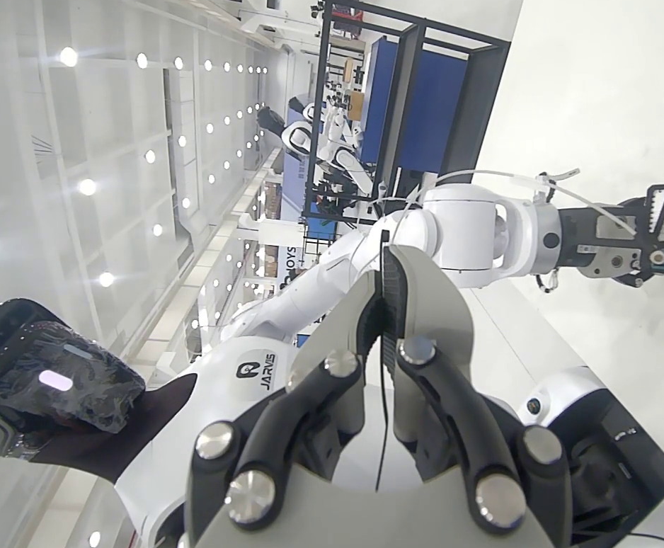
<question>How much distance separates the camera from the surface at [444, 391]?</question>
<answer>About 0.07 m.</answer>
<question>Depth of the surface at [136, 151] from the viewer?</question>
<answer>About 4.37 m.</answer>
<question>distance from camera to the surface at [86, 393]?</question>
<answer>About 0.51 m.</answer>
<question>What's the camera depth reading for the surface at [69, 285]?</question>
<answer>About 3.67 m.</answer>
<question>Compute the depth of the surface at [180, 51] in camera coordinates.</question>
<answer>About 4.84 m.</answer>
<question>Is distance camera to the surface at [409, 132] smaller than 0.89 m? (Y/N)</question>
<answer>N.</answer>
